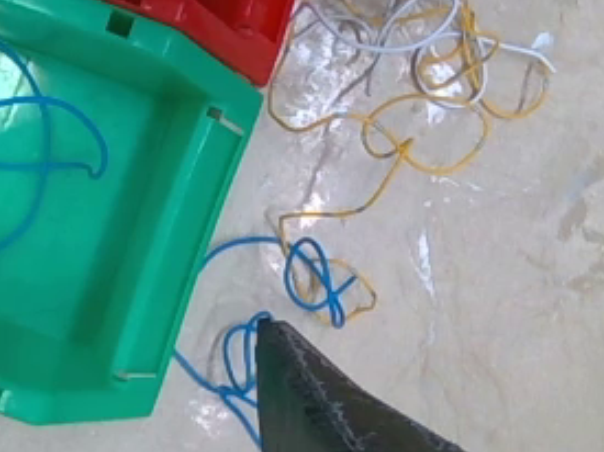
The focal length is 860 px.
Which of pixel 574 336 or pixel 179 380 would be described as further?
pixel 574 336

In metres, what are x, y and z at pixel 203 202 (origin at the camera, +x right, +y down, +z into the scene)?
(-0.034, -0.008, 0.292)

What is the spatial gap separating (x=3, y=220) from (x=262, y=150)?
10.2 cm

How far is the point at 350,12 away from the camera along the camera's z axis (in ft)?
1.112

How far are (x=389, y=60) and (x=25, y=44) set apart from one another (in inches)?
5.58

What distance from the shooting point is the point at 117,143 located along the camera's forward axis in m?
0.315

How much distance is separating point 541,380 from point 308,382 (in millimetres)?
279

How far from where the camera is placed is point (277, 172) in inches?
13.18

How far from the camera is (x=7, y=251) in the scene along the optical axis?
0.307 metres

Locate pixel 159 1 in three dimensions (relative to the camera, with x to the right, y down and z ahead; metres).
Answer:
(-0.041, -0.064, 0.240)

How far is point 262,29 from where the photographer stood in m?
0.290

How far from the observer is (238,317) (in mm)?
334

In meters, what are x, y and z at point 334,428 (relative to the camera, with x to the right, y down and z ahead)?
(0.003, 0.022, 0.097)

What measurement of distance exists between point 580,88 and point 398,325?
123mm

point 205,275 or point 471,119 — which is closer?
point 205,275

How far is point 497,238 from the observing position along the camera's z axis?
361 mm

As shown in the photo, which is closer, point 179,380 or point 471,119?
point 179,380

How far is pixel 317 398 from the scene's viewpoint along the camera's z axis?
0.350ft

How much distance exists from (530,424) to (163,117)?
19.6 centimetres

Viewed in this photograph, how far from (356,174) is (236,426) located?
10.9 cm

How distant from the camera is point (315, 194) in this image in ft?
1.114
